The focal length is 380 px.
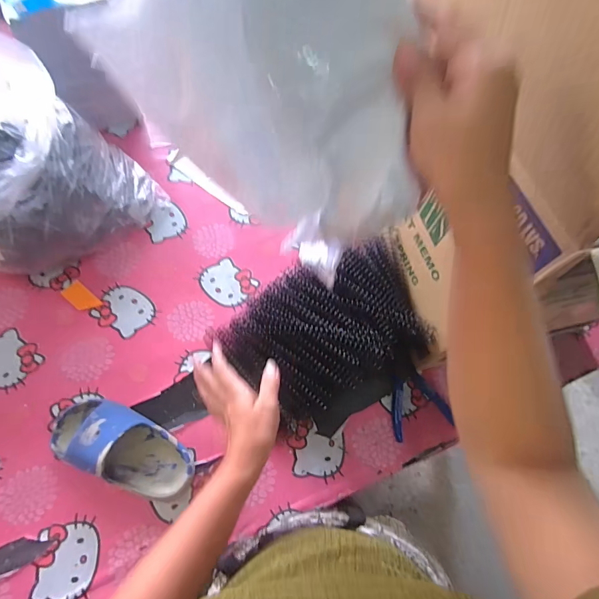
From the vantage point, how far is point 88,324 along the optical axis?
52.0cm

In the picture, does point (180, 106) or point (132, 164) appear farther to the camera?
point (132, 164)

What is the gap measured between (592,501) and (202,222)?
0.575m

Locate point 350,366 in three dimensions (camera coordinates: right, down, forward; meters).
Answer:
(0.059, 0.082, 0.453)

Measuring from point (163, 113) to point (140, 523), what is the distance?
43.4 cm

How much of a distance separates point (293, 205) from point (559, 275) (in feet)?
0.699

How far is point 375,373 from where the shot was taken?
537 millimetres

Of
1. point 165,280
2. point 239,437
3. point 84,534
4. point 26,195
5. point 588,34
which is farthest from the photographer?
point 165,280

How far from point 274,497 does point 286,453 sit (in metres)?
0.055

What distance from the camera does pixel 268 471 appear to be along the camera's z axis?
1.510 feet

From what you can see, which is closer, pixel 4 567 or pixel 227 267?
pixel 4 567

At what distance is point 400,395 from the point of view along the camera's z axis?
0.510 m

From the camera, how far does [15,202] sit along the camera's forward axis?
17.52 inches

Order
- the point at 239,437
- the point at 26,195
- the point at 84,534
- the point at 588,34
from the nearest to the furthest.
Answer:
the point at 588,34
the point at 239,437
the point at 84,534
the point at 26,195

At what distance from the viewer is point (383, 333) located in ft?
1.513

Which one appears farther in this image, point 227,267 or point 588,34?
point 227,267

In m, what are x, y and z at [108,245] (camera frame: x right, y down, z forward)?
(-0.303, -0.083, 0.587)

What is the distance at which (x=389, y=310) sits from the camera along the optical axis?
472 millimetres

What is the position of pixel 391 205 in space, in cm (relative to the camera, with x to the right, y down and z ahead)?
(6.2, -6.3, 26.8)

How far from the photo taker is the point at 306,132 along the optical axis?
0.259m

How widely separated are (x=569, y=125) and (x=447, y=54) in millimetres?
90

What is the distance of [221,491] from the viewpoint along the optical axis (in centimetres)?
34.0

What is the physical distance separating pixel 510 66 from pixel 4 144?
520 mm
